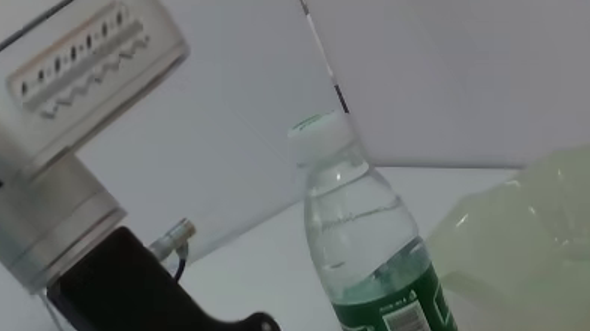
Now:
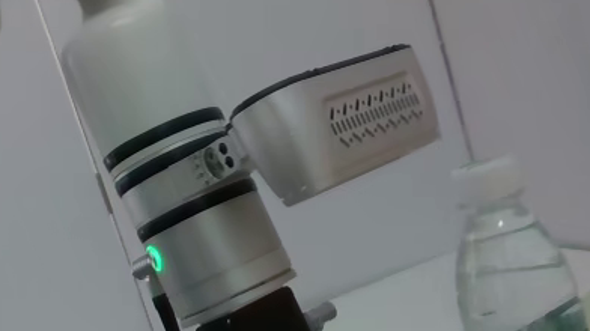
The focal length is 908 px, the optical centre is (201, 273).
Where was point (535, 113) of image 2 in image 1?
[387, 43]
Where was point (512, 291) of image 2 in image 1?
[356, 240]
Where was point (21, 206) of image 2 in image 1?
out of view
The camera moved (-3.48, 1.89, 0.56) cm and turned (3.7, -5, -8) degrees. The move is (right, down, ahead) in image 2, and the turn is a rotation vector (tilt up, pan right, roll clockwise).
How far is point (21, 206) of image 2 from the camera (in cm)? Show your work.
In image 1: out of view, so can't triangulate
Depth: about 90.6 cm
